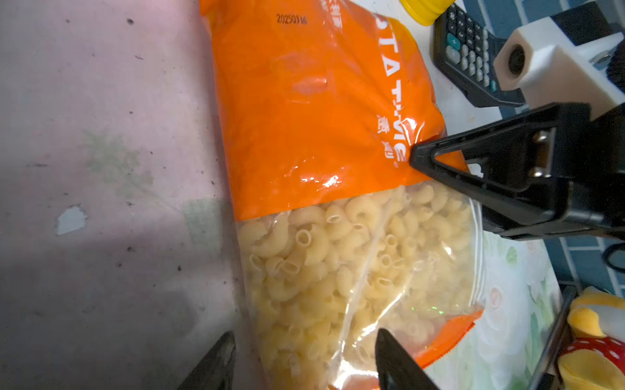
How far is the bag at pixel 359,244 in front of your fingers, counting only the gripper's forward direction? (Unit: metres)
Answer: 0.036 metres
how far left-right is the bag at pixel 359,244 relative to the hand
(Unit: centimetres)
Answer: 3.1 centimetres to the right
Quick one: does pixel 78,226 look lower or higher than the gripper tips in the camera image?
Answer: higher
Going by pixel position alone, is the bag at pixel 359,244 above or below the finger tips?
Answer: above
